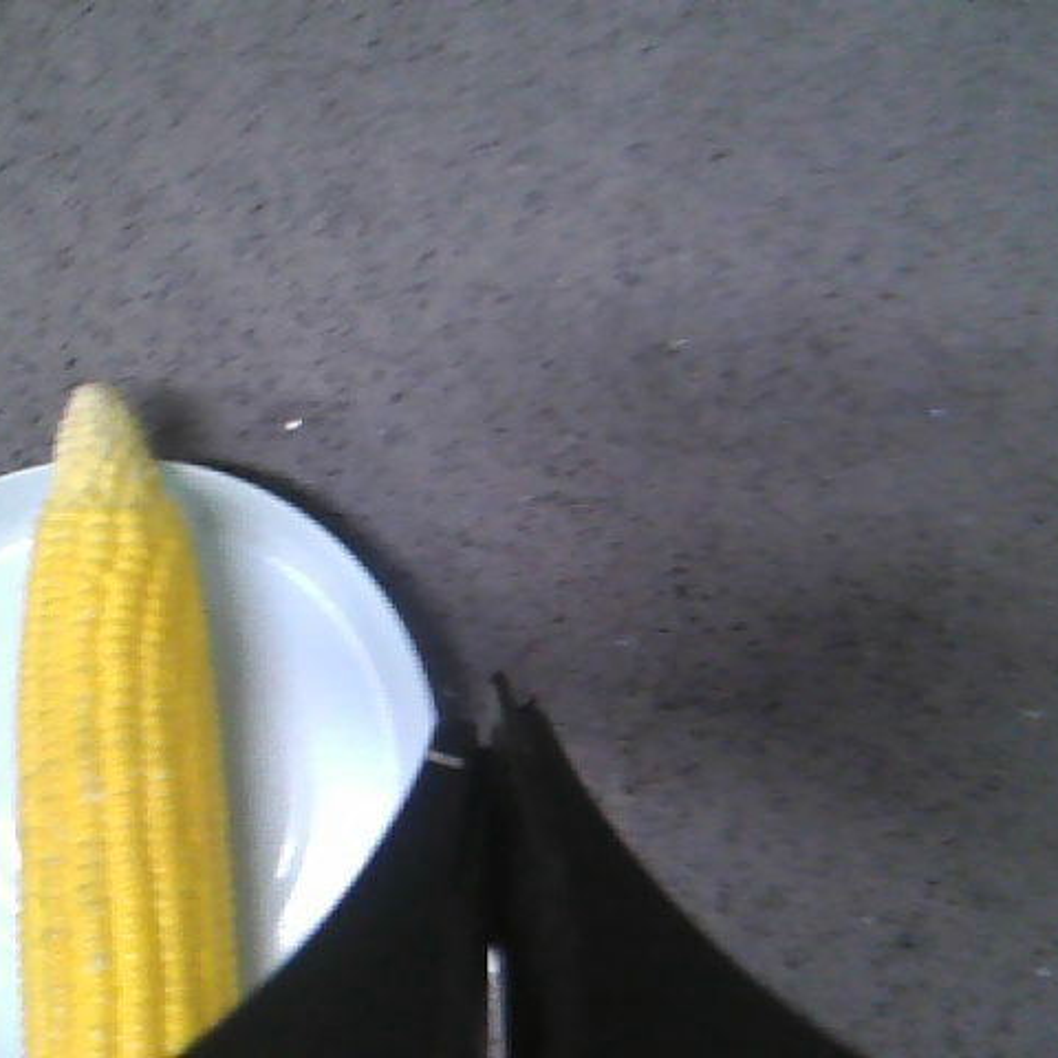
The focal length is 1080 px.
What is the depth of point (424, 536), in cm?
31.1
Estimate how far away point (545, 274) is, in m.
0.322
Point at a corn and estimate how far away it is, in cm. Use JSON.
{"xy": [126, 948], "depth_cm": 24.6}
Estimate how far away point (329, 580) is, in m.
0.295
